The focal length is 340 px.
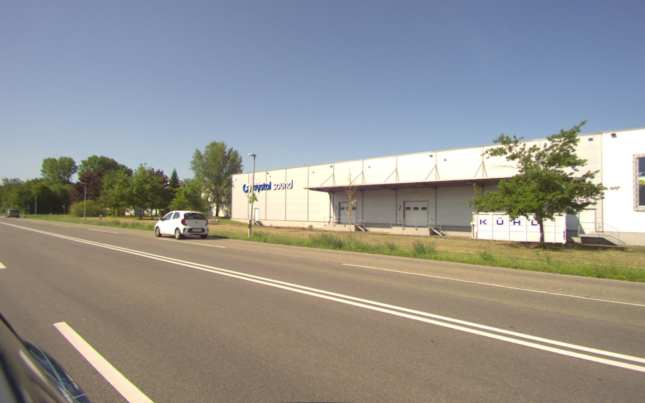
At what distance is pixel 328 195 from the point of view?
48.5 metres

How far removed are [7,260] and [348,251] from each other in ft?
35.9

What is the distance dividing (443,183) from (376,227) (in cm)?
1112

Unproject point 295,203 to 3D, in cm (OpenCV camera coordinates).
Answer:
(-348, 49, 5293)

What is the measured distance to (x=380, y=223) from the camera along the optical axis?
42810 millimetres

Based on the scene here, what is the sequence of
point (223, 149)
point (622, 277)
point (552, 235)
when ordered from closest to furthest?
point (622, 277) < point (552, 235) < point (223, 149)

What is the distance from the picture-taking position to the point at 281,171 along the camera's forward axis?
55.5 m

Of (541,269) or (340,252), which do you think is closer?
(541,269)

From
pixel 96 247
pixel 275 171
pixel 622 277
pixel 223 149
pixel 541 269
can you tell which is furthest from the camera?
pixel 223 149

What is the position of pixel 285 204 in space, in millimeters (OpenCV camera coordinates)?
(-5249, 685, 54507)

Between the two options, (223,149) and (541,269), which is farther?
(223,149)

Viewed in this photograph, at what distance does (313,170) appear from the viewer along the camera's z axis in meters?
50.7

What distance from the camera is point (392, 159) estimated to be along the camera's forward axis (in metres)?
41.9

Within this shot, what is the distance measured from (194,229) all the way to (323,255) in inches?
291

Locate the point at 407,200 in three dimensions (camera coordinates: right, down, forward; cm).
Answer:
(1085, 6, 4035)

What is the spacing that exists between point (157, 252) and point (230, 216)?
69.7m

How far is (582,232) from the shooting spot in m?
29.4

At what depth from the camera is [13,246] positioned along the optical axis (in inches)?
539

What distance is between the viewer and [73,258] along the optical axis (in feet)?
32.5

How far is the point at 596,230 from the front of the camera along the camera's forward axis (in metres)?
28.8

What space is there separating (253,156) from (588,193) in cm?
1896

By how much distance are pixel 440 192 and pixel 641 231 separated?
652 inches

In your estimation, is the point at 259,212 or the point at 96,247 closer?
the point at 96,247
